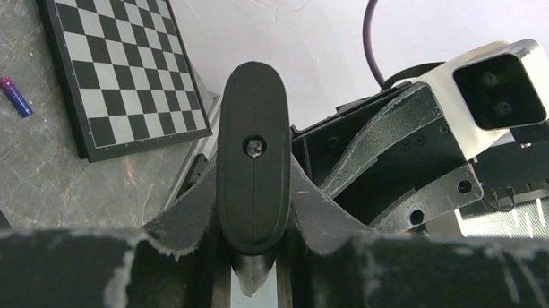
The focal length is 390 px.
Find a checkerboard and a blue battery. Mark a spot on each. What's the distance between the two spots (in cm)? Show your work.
Checkerboard: pixel (131, 89), depth ≈ 53.2 cm
Blue battery: pixel (6, 85), depth ≈ 37.3 cm
Difference in the image plane ≈ 6.9 cm
Depth difference = 53.2 − 37.3 = 15.9 cm
Total distance = √(difference in the image plane² + depth difference²) = √(6.9² + 15.9²) = 17.3 cm
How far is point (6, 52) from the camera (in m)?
0.393
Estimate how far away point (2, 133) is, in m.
0.359
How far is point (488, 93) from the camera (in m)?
0.222
